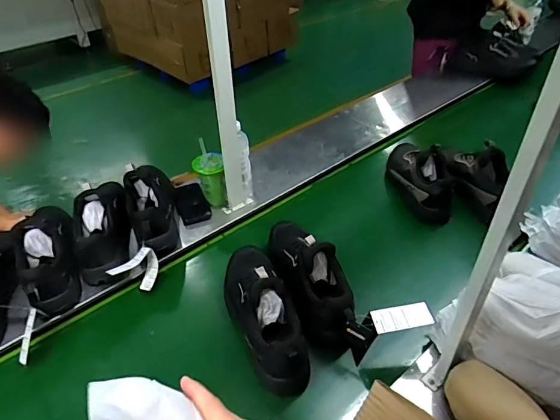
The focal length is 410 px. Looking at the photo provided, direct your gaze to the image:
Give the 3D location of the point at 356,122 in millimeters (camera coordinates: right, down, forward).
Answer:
(268, -305, 1439)

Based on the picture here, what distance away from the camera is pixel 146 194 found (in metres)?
1.02

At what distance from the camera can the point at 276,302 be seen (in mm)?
782

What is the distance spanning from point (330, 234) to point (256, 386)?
439mm

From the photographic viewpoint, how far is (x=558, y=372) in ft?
2.04

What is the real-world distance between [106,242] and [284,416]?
21.26 inches

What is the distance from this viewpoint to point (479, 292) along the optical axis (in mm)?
600

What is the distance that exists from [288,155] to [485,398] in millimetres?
881

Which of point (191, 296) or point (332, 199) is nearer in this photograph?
point (191, 296)

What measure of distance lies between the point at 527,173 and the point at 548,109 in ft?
0.26

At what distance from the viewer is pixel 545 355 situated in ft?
2.04

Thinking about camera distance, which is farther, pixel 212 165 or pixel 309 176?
pixel 309 176

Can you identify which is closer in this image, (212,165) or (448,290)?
(448,290)

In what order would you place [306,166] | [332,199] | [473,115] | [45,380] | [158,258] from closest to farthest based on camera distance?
[45,380]
[158,258]
[332,199]
[306,166]
[473,115]

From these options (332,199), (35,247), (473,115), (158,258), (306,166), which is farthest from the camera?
(473,115)

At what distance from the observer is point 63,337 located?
2.748 ft

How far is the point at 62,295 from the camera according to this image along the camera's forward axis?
872 millimetres

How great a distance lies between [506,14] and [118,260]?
1738mm

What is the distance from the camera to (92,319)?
876 mm

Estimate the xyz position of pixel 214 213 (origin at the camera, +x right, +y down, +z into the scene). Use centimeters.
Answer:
(-17.6, 0.9, 111.0)

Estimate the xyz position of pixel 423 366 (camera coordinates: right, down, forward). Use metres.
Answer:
(0.294, 0.321, 0.848)

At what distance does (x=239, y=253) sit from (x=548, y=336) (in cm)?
61.0

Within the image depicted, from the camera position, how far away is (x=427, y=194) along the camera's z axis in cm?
106.8
